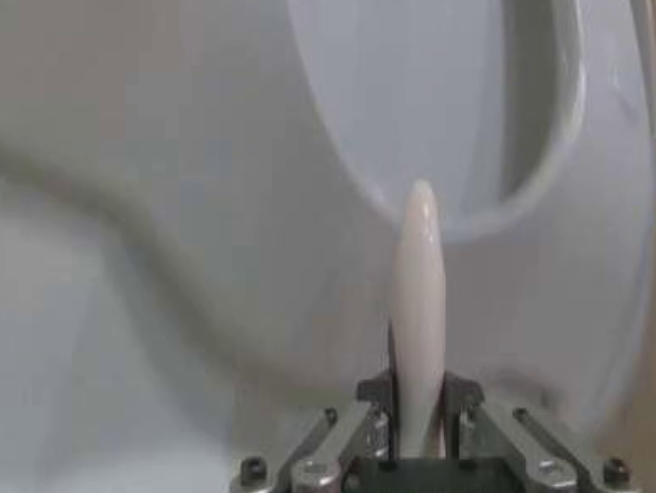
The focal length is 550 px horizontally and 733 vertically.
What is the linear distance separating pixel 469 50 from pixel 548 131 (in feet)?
0.232

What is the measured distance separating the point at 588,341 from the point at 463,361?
91 mm

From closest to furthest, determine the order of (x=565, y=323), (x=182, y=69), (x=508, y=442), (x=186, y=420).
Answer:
(x=508, y=442), (x=182, y=69), (x=186, y=420), (x=565, y=323)

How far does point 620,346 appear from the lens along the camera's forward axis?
1.096ft

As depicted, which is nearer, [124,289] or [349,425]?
[349,425]

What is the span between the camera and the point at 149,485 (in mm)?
251

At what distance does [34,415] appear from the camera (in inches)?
8.88

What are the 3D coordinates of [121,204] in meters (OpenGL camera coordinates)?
(-0.080, 0.013, -0.225)

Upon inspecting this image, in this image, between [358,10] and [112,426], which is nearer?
[112,426]

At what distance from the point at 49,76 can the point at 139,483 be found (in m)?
0.131

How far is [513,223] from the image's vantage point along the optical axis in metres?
0.304

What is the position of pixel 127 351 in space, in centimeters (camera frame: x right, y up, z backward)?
(-8.3, -3.3, -24.2)

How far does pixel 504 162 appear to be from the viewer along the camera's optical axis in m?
0.338

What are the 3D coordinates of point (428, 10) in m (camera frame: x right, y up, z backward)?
(0.067, 0.118, -0.353)

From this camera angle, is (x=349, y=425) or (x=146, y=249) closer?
(x=349, y=425)

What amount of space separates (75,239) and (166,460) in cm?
8.5

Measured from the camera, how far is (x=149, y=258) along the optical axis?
0.236m

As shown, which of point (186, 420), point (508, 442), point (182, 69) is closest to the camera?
point (508, 442)

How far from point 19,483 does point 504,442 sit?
0.183m

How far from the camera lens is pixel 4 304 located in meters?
0.217

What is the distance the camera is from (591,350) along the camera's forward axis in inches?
12.90

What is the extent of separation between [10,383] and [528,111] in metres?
0.296

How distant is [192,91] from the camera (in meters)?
0.219
